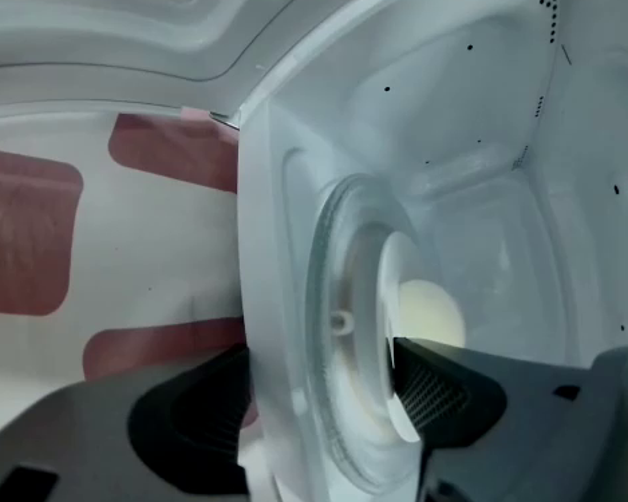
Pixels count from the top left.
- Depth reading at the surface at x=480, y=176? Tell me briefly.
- Estimated at 20.9 cm.
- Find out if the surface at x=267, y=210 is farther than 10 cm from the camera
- No
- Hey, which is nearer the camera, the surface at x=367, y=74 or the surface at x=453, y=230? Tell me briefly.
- Should be the surface at x=367, y=74.
